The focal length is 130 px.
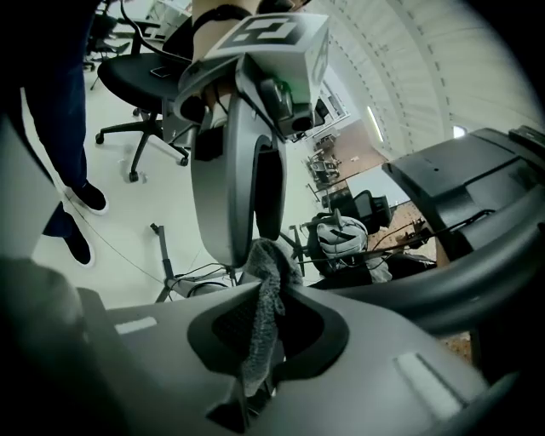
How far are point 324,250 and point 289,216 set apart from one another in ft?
2.795

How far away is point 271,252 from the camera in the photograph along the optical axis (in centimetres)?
8.9

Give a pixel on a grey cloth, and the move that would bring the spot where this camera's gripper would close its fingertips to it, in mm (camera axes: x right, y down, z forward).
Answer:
(262, 324), offset (1, 6, -47)

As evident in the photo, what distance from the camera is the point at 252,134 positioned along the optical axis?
8.6cm

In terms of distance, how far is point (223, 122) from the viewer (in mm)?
71

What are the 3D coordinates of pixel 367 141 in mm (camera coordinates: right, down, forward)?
(3539, -2880, 3786)

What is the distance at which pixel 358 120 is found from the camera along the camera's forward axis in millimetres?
3734

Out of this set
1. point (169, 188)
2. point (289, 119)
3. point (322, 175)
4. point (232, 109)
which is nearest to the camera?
point (232, 109)

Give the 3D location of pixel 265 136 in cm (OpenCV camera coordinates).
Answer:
(-0.7, -7.3, 10.3)

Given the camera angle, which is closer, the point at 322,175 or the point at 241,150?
the point at 241,150

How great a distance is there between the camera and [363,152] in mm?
3962

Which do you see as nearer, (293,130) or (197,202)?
(197,202)

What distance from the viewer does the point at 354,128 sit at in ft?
12.881

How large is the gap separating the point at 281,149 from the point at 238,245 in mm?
114

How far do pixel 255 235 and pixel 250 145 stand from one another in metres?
1.139

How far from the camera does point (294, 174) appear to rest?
8.283ft

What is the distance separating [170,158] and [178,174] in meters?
0.149

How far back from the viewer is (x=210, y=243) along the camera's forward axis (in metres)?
0.090
